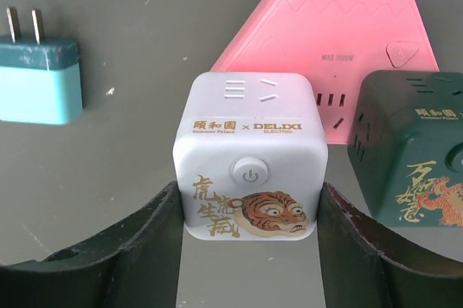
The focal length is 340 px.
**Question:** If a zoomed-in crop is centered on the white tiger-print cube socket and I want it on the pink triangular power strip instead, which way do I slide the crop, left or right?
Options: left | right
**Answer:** right

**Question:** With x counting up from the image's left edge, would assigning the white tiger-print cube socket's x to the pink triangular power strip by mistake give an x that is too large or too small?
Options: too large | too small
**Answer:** too small

